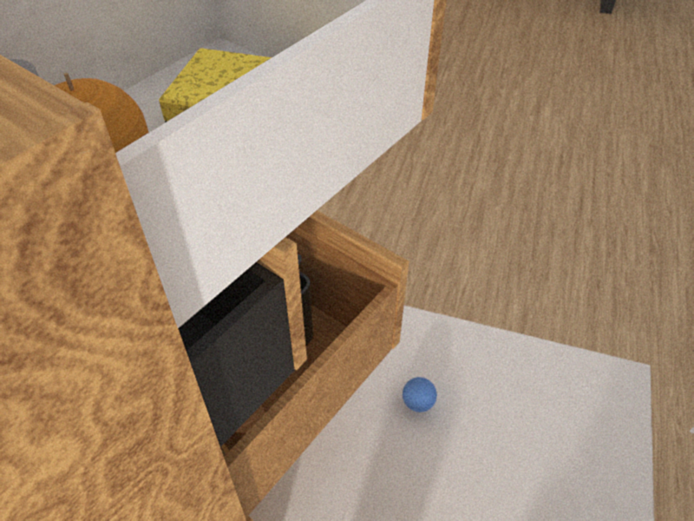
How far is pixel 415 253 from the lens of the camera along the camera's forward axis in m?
1.82

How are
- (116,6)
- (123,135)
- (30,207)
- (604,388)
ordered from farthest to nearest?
1. (604,388)
2. (116,6)
3. (123,135)
4. (30,207)

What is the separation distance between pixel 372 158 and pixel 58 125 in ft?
0.78

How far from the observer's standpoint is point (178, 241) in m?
0.28

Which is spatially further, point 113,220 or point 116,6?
point 116,6

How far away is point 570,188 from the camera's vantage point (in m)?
2.02

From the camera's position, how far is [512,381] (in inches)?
31.08

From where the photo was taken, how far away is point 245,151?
0.29m

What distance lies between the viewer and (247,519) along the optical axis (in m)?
0.54

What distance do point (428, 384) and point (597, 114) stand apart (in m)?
1.91

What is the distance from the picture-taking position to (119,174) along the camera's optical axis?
22.2cm

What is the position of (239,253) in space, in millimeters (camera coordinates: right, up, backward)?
(-58, 4, -331)

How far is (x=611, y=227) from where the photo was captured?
6.223ft

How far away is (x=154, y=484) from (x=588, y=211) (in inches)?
72.79

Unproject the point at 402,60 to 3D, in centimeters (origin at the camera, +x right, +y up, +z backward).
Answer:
(3.5, 12.4, -37.6)

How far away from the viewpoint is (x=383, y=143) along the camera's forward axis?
408 millimetres

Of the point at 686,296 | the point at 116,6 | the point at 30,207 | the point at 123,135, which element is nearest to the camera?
the point at 30,207

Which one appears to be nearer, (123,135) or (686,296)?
(123,135)

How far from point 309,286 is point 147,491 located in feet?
0.90

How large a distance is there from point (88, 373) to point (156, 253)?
0.06 meters

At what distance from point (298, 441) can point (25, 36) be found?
380 millimetres

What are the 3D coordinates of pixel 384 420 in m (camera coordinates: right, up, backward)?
(0.047, -0.198, -0.753)
